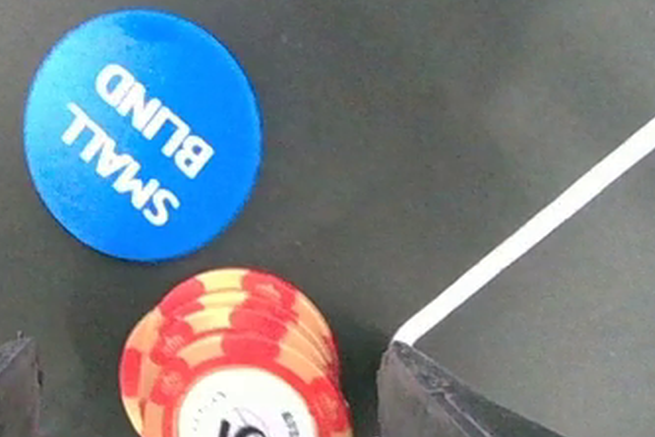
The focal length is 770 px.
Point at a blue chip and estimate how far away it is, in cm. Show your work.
Position in the image: (140, 113)
Edge pixels: (142, 10), (142, 260)
Size in pixels = 260 - 10 = 250 px
Actual size ~ 4.9 cm
Depth = focal length * actual size / size in pixels = 770 * 4.9 / 250 = 15.1 cm
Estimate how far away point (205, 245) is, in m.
0.157
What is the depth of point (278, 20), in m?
0.145
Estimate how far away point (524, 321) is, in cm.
14.5
